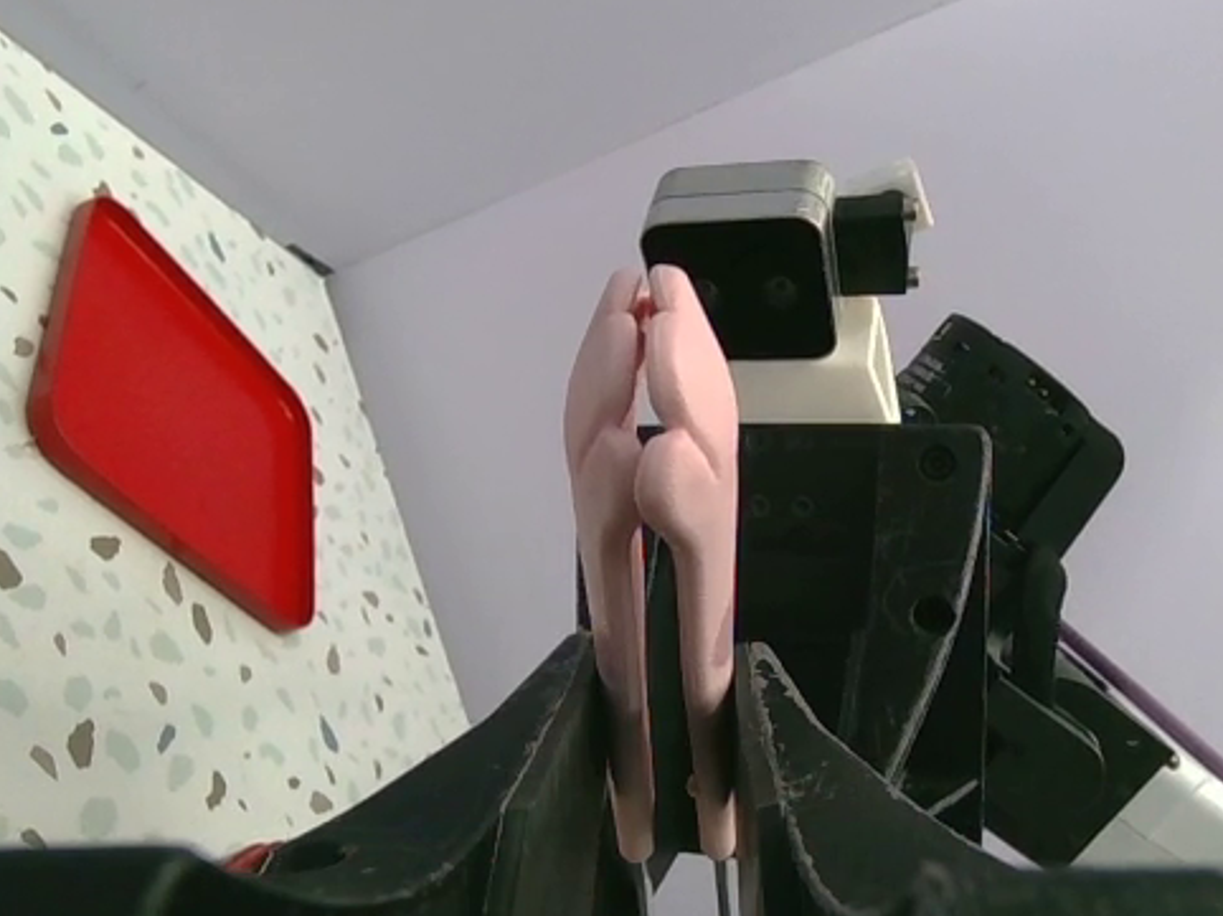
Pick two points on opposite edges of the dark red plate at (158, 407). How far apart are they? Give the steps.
Physical size ≈ 19.2 cm
Opposite edges: (53, 297), (313, 568)
Size in pixels = sqrt((313 - 53)^2 + (568 - 297)^2) = 376 px
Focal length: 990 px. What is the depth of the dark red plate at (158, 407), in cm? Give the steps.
Depth = focal length * physical size / size in pixels = 990 * 19.2 / 376 = 50.6 cm
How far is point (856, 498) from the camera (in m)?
0.219
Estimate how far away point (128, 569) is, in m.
0.421
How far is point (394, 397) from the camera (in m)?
0.840
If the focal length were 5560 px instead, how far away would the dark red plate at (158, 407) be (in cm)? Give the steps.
Depth = focal length * physical size / size in pixels = 5560 * 19.2 / 376 = 283.9 cm
